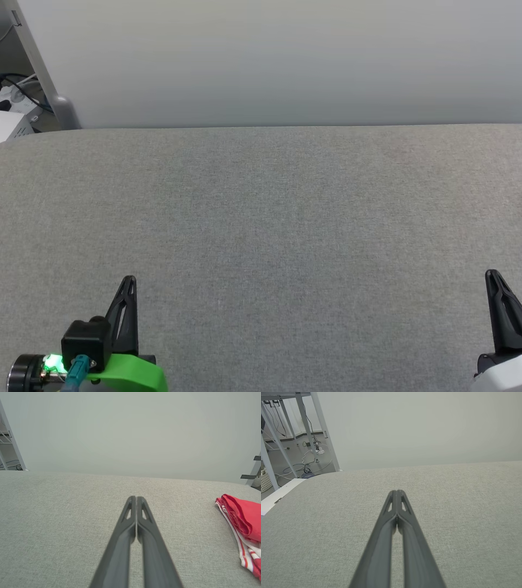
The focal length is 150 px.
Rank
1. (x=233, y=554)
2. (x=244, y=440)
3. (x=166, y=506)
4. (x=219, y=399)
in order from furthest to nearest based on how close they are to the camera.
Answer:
(x=244, y=440) > (x=219, y=399) > (x=166, y=506) > (x=233, y=554)

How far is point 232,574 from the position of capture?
0.694ft

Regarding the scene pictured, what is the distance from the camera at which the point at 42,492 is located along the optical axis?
386 millimetres

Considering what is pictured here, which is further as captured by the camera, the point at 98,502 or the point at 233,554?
the point at 98,502

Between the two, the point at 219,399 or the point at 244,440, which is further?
the point at 244,440

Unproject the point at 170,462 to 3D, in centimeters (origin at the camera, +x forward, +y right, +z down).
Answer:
(68.7, 19.0, -12.9)

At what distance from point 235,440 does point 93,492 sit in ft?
2.018

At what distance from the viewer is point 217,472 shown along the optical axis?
0.679m

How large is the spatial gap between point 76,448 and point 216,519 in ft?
2.187

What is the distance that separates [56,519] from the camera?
29.8 cm

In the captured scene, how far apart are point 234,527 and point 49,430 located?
2.637 ft

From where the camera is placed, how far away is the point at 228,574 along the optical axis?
211 mm

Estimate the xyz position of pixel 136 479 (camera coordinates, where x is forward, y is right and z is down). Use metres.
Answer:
(0.470, 0.020, -0.034)

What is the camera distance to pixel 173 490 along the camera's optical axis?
0.404m

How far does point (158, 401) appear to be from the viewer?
1.826 ft

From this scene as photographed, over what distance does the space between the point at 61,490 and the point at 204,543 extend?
1.167 ft

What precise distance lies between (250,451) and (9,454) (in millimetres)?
2458

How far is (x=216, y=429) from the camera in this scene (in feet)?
1.905

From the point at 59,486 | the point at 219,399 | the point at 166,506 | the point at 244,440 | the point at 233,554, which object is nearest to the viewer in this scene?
the point at 233,554

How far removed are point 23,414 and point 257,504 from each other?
941 millimetres

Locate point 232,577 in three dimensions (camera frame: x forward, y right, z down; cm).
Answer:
(20.7, 14.8, 12.7)

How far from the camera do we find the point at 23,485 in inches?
16.55

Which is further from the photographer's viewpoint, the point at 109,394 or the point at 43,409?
the point at 43,409
